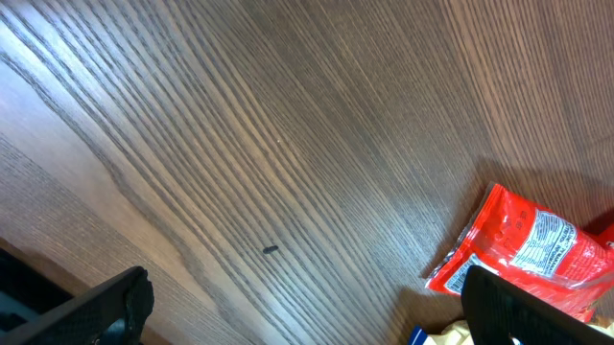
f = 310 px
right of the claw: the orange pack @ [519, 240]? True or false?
true
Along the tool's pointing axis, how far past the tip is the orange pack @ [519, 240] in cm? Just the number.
12.1
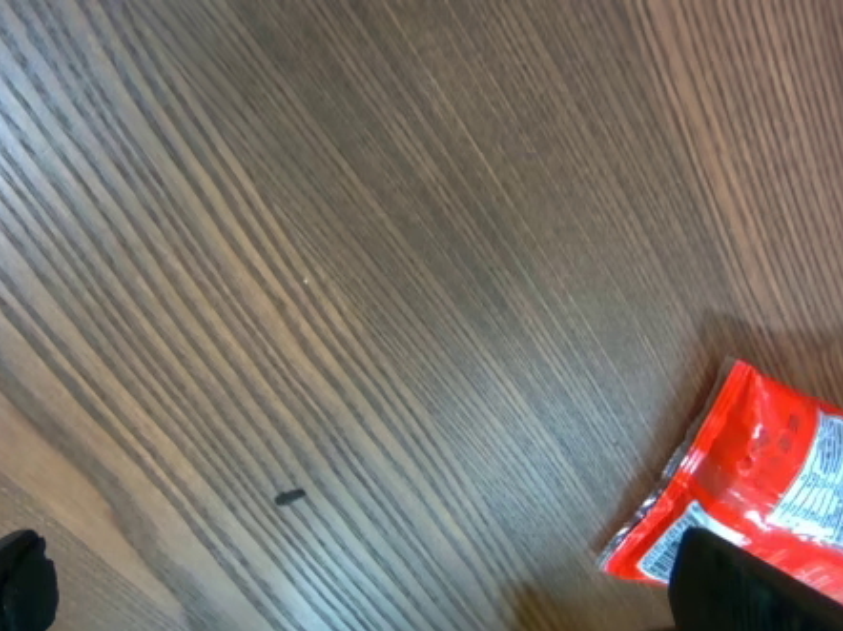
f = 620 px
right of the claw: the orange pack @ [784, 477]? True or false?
true
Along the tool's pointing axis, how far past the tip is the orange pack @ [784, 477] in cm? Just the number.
12.1
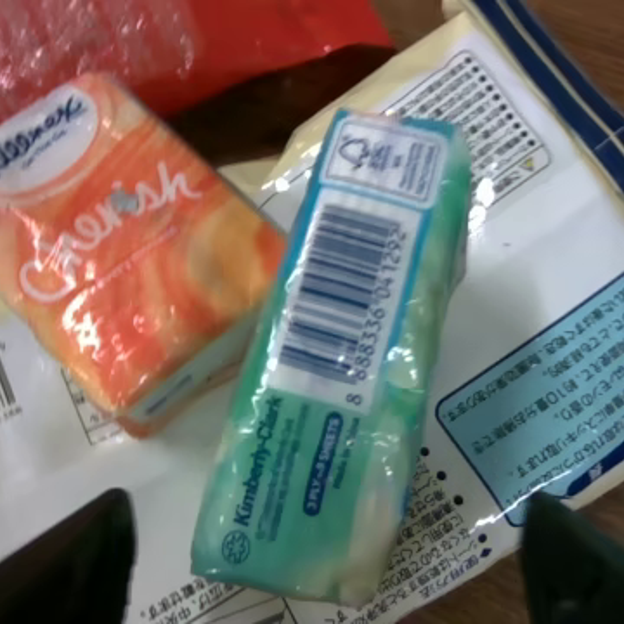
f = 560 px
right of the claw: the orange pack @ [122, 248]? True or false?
false
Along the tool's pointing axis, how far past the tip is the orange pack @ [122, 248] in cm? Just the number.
3.8
